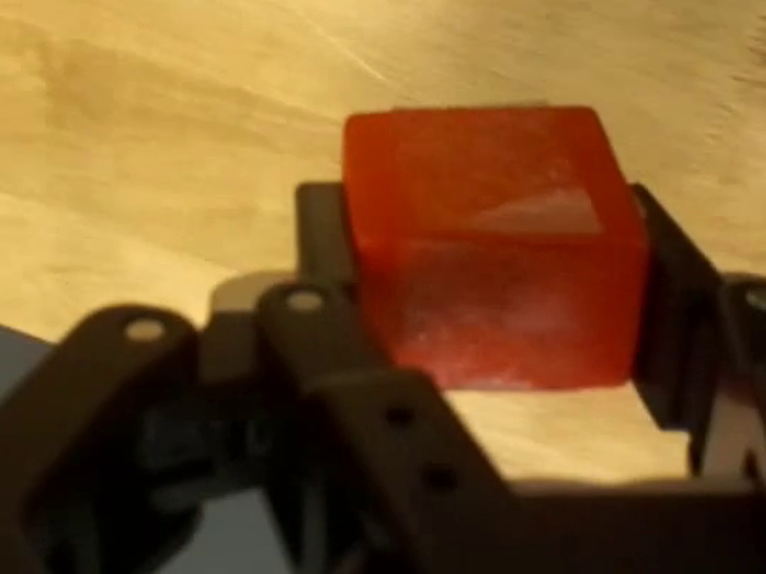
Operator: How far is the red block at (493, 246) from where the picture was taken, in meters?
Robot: It's 0.137 m away.
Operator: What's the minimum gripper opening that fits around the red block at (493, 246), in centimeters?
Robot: The red block at (493, 246): about 4.0 cm.
